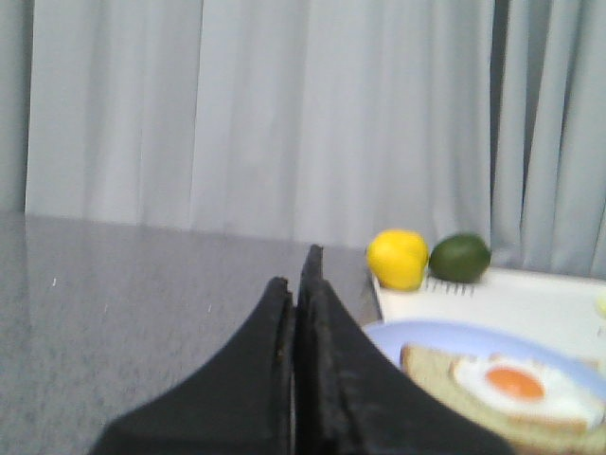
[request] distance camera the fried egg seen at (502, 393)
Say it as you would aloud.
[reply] Thirty-three centimetres
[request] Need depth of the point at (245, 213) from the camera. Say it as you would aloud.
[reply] Eighty-one centimetres
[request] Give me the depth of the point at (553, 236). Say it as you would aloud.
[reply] Eighty centimetres
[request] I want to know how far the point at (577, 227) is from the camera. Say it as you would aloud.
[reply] Seventy-nine centimetres
